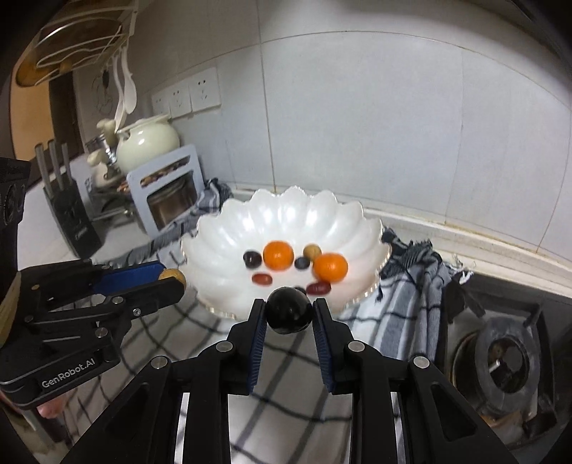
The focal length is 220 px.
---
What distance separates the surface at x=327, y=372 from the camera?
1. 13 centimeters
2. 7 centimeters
2

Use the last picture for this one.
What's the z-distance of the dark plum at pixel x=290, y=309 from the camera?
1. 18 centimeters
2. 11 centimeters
2

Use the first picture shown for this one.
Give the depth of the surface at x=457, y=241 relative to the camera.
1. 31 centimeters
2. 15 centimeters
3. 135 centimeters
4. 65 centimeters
1

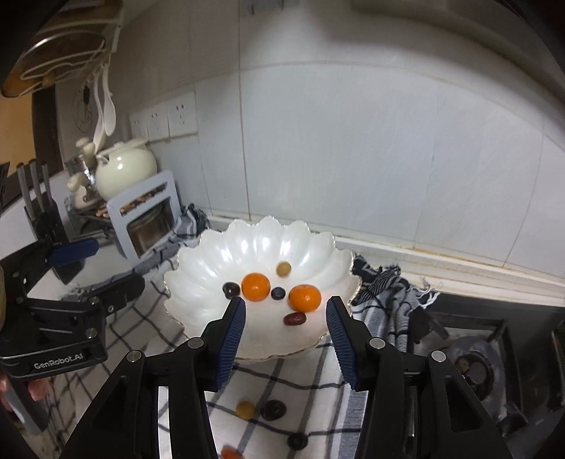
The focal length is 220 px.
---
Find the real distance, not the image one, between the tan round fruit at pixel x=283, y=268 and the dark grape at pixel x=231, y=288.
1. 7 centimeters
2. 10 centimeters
2

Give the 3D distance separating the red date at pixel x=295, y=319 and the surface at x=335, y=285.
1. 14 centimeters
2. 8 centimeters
2

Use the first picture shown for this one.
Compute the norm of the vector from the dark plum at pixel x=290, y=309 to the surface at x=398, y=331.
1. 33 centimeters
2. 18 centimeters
2

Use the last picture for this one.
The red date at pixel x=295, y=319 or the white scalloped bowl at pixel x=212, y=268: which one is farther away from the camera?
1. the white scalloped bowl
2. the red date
1

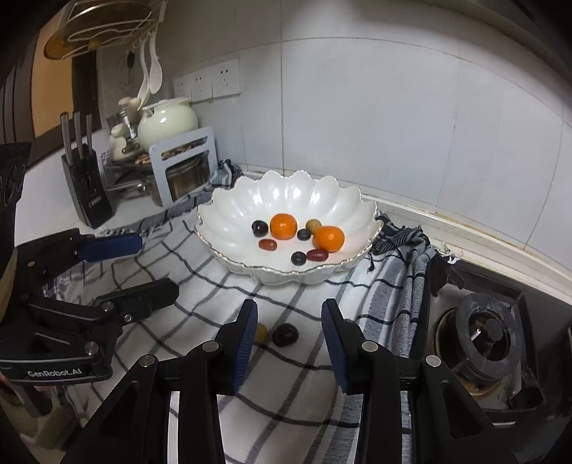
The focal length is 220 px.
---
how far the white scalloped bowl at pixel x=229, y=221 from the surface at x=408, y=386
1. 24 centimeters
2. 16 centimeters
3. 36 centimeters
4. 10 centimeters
3

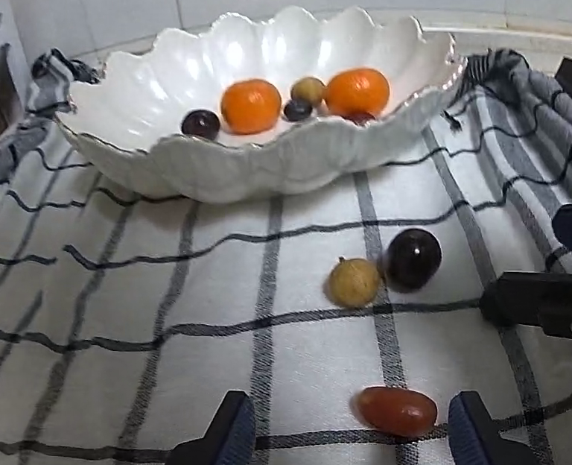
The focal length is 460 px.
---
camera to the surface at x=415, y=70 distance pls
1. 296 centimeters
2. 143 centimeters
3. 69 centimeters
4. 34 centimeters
4

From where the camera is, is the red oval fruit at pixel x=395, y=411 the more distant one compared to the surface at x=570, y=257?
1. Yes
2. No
2

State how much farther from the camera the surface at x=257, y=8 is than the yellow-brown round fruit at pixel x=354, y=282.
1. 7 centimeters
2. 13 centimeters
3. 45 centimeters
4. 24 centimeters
4

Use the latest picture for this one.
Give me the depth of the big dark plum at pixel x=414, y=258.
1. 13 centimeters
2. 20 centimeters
2

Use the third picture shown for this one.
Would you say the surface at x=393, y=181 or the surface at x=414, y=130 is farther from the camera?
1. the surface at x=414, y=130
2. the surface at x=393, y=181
2

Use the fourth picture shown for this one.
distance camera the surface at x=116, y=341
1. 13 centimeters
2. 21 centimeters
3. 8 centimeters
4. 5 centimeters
2

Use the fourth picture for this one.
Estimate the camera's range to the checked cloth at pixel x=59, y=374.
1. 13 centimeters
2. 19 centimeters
2

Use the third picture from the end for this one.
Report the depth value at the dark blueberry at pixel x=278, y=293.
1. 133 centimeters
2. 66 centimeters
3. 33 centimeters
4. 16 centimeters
3

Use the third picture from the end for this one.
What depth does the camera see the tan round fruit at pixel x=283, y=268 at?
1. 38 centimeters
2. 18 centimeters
1

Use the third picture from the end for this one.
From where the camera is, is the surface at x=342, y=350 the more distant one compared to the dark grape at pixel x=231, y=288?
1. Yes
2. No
2

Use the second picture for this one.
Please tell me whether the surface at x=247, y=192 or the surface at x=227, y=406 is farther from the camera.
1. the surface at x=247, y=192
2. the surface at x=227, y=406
1

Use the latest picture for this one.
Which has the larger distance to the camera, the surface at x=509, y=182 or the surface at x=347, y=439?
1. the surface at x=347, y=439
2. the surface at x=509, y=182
2

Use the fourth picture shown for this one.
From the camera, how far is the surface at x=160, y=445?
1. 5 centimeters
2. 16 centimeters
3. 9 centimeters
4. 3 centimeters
2

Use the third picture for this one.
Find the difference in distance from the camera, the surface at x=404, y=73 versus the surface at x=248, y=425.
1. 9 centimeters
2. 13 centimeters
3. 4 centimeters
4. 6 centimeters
1

